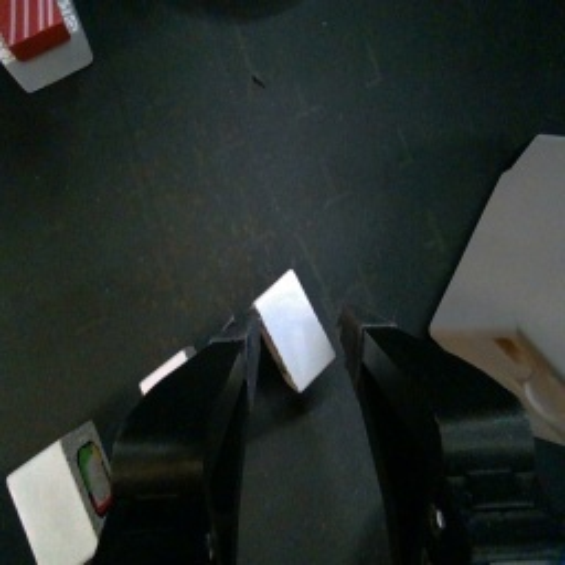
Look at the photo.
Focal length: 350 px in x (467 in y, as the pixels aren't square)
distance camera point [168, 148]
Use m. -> 0.19 m
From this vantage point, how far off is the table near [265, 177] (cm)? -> 19 cm
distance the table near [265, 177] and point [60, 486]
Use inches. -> 6 in
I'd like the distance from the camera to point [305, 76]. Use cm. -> 20 cm
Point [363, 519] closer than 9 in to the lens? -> yes
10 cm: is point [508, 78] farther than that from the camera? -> yes
